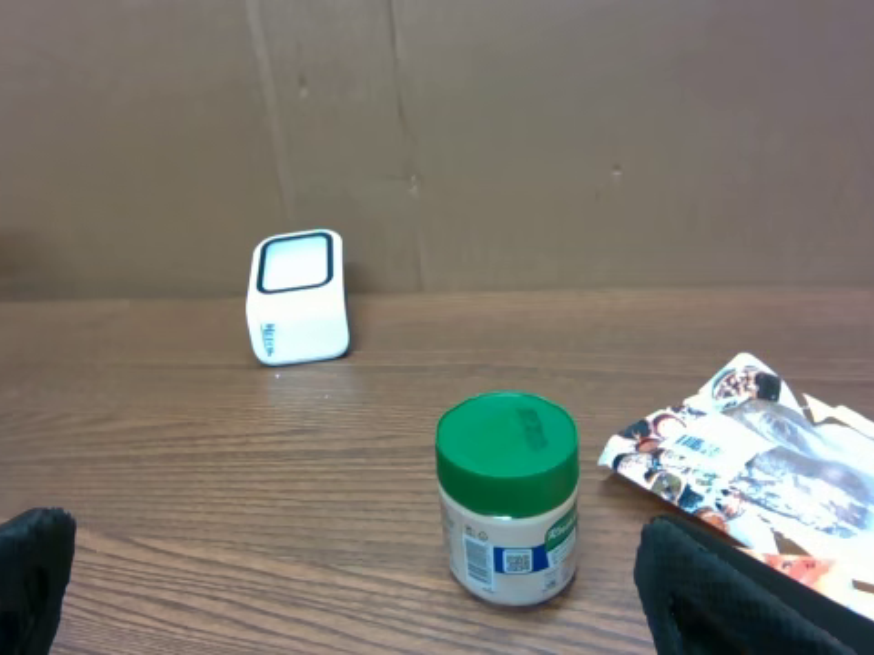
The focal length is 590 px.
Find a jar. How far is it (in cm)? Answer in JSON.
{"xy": [505, 435], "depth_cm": 27.4}
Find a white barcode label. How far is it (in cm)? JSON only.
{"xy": [477, 554], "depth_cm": 27.3}
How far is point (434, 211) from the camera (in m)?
0.615
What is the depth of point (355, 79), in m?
0.579
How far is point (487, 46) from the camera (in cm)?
53.0
